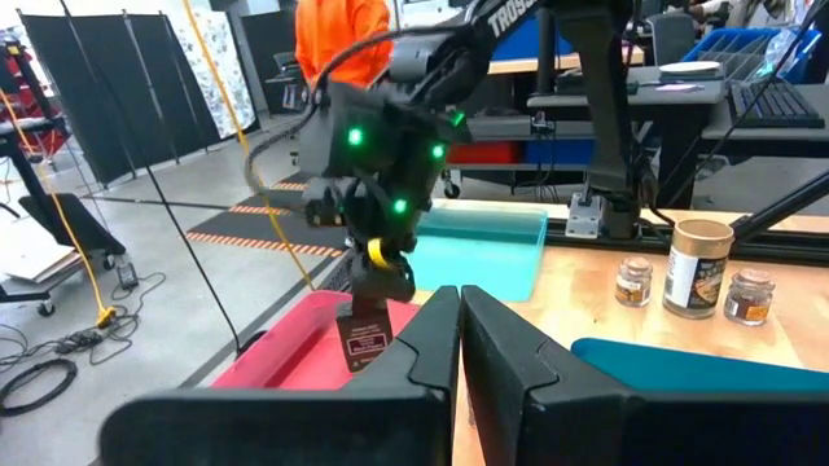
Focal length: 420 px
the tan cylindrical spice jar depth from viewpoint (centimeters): 47
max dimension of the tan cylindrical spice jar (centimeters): 12
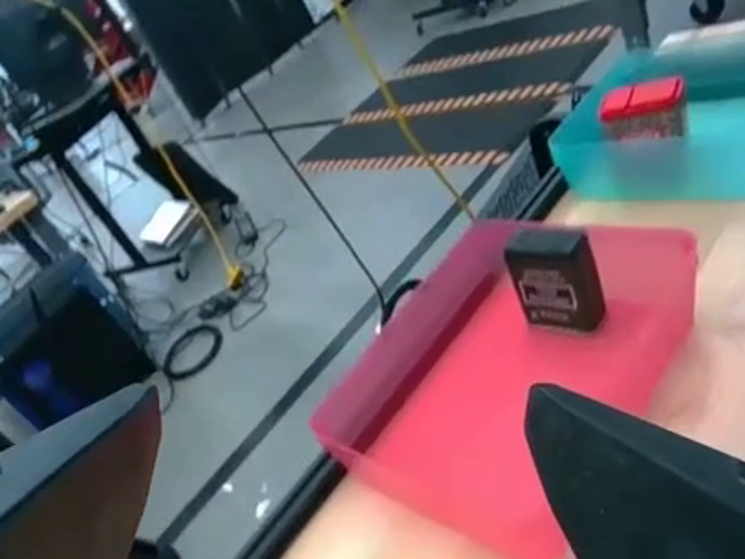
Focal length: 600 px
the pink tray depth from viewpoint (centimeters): 48
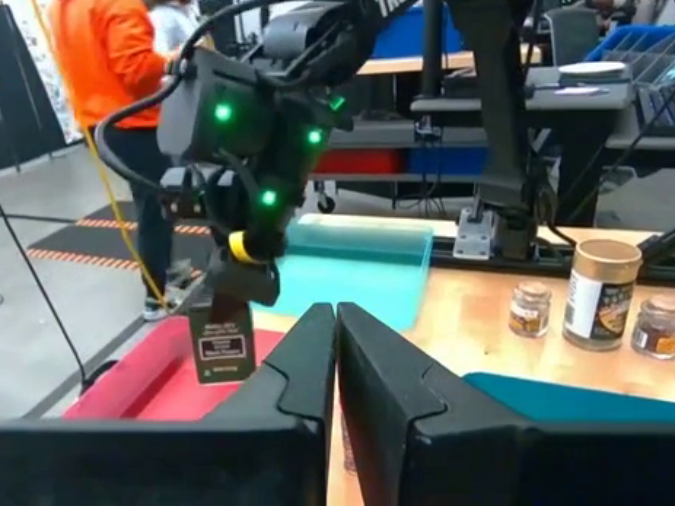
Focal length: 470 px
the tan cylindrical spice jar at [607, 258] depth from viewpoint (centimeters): 47
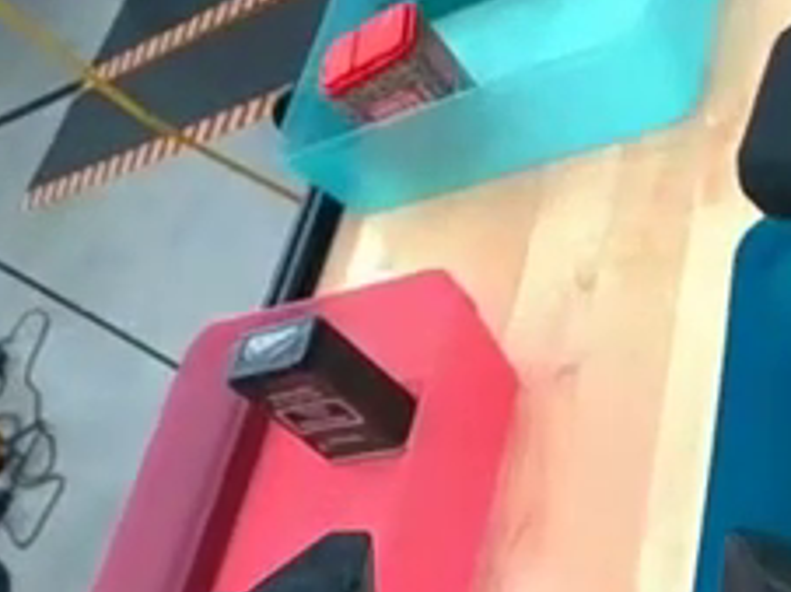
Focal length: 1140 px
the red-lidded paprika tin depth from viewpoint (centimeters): 64
